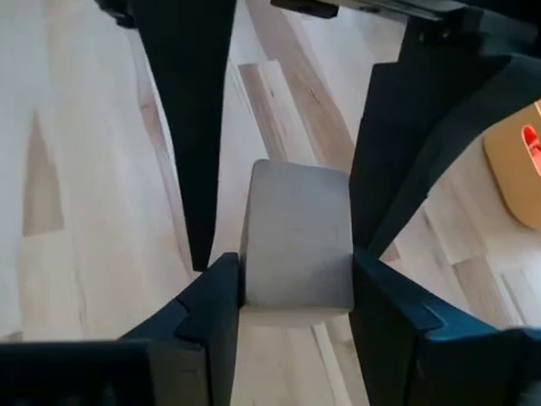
**Question:** I need to know: is point (x=171, y=262) nearer the camera than the pale tan block near (x=296, y=244) is?
(A) No
(B) Yes
**Answer:** (A) No

**Question:** I need to know: is point (x=505, y=273) nearer the camera than point (x=302, y=178) is?
(A) Yes
(B) No
**Answer:** (B) No

**Question:** I need to know: is point (x=319, y=351) nearer the camera than point (x=383, y=167) is?
(A) Yes
(B) No
**Answer:** (B) No

